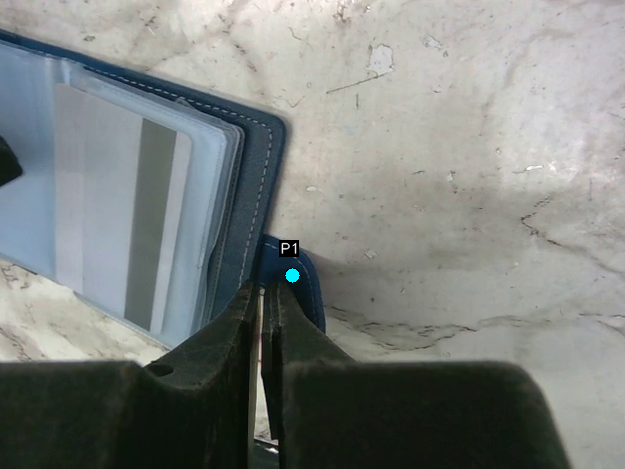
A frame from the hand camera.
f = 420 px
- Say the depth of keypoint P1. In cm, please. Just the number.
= 15.0
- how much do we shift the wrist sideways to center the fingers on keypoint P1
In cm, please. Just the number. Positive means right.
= 1.0
